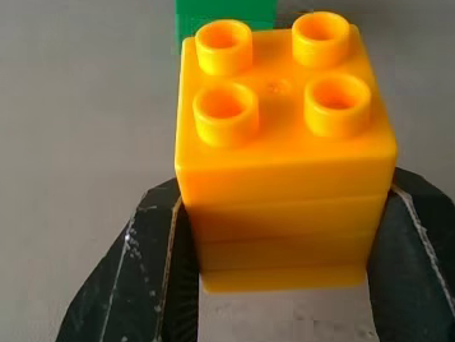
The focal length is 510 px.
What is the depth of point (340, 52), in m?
0.083
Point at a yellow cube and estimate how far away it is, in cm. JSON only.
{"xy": [283, 151], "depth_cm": 7.4}
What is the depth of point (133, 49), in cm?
17.6
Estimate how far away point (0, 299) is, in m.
0.113
